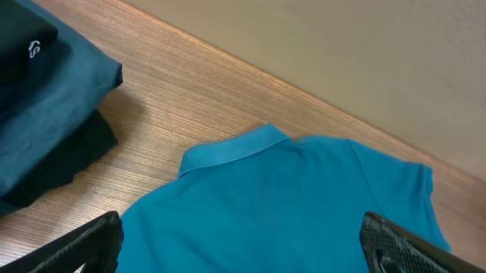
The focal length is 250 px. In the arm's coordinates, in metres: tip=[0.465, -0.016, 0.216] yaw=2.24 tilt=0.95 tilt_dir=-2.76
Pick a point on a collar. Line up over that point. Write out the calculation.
Collar: pixel (227, 152)
Spot straight below the gripper: (170, 241)
Gap right in the picture ≈ 0.066 m
Gap up in the picture ≈ 0.122 m
Picture right, in the arm's axes = (cos(yaw), sin(yaw)) = (cos(2.24), sin(2.24)) = (-0.620, 0.784)
Picture up, in the arm's axes = (-sin(yaw), cos(yaw)) = (-0.784, -0.620)
Move = gap right × picture right + gap up × picture up = 0.066 × (-0.620, 0.784) + 0.122 × (-0.784, -0.620) = (-0.137, -0.024) m
New position = tip + move = (0.465, -0.016) + (-0.137, -0.024) = (0.328, -0.040) m
Distance to move = √((-0.137)² + (-0.024)²) = 0.139 m
Lined up before the move (within 0.02 m)? 0.139 ≥ 0.02, so no
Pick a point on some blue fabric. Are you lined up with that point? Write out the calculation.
Blue fabric: pixel (288, 205)
Spot straight below the gripper: (170, 241)
Gap right in the picture ≈ 0.163 m
Gap up in the picture ≈ 0.052 m
Picture right, in the arm's axes = (cos(yaw), sin(yaw)) = (cos(2.24), sin(2.24)) = (-0.620, 0.784)
Picture up, in the arm's axes = (-sin(yaw), cos(yaw)) = (-0.784, -0.620)
Move = gap right × picture right + gap up × picture up = 0.163 × (-0.620, 0.784) + 0.052 × (-0.784, -0.620) = (-0.142, 0.096) m
New position = tip + move = (0.465, -0.016) + (-0.142, 0.096) = (0.323, 0.080) m
Distance to move = √((-0.142)² + 0.096²) = 0.171 m
Lined up (within 0.02 m)? 0.171 ≥ 0.02, so no
